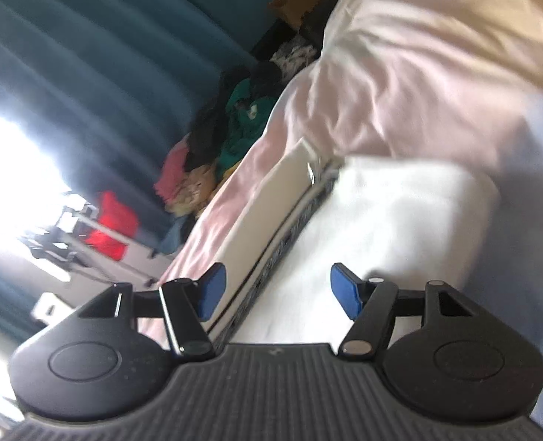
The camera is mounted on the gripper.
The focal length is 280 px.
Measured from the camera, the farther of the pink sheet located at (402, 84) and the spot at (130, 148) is the spot at (130, 148).
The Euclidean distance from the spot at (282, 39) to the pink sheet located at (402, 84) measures 4.4ft.
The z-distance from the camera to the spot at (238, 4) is 4.1ft.
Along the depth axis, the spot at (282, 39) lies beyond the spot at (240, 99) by 1.0ft.
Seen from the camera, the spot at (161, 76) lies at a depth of 4.1ft.
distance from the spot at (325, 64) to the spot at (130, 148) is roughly 4.2ft
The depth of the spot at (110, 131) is 4.1ft.
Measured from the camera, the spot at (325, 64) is 1.2ft away.
